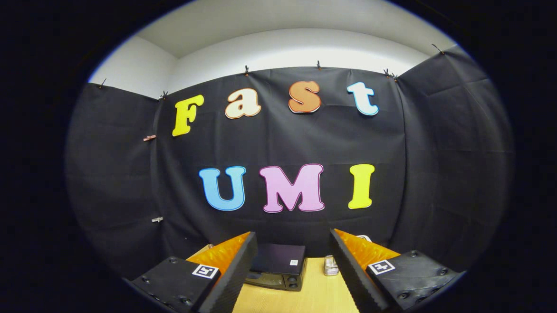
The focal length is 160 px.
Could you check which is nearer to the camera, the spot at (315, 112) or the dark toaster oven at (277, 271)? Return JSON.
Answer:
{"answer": "dark toaster oven at (277, 271)"}
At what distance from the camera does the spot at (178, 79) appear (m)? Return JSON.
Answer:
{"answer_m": 1.243}
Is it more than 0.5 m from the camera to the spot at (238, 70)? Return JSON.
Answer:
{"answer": true}
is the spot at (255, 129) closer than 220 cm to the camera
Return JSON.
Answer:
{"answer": true}
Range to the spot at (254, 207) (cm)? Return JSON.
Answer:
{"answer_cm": 91.2}
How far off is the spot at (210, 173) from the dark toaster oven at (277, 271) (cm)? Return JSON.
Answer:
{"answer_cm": 80.2}
